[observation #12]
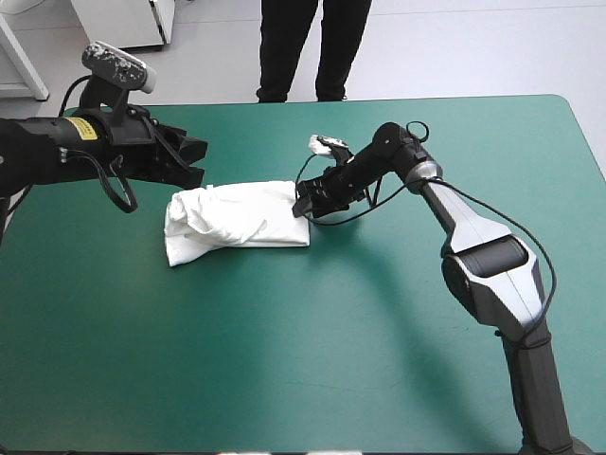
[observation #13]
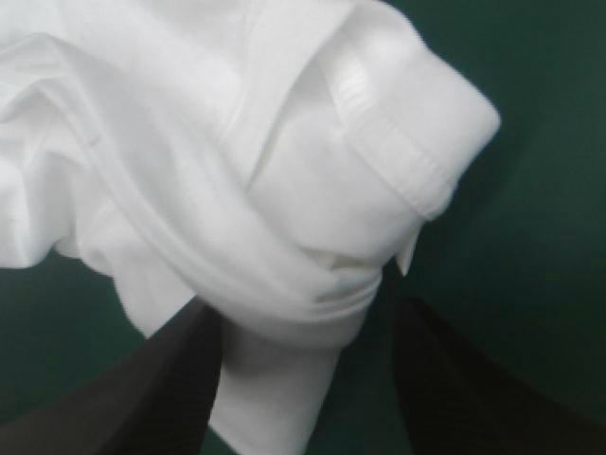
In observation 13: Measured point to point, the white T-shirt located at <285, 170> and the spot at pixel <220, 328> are 4 centimeters apart.
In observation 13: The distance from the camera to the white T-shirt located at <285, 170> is 12 centimeters.
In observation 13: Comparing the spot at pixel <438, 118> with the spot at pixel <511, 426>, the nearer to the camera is the spot at pixel <511, 426>.
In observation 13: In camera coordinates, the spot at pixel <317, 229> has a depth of 11 centimeters.
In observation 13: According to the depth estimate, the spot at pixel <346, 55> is 11 centimeters from the camera.
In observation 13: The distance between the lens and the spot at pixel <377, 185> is 11 centimeters.
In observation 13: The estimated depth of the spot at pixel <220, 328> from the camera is 12 centimeters.
